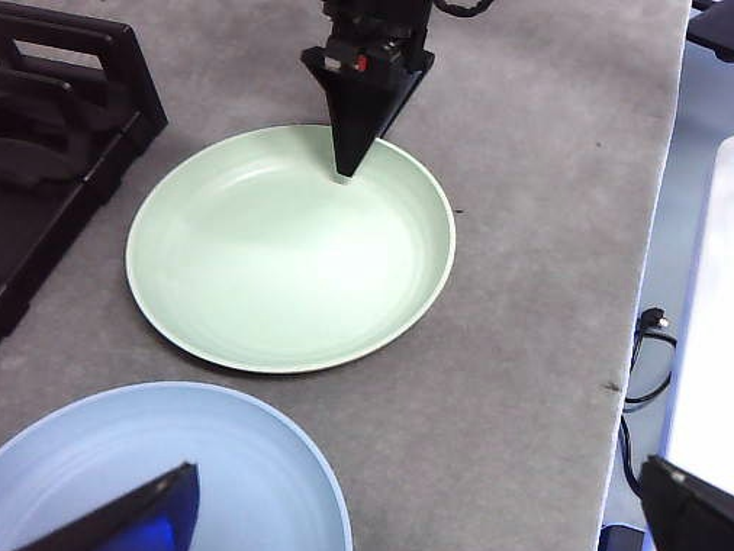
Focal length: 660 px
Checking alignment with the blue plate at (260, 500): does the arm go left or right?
left
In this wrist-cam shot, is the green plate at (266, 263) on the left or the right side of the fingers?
left
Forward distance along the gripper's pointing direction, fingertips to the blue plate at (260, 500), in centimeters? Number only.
17.3
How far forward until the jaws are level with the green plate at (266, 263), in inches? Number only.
11.8
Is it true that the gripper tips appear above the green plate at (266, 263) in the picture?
no
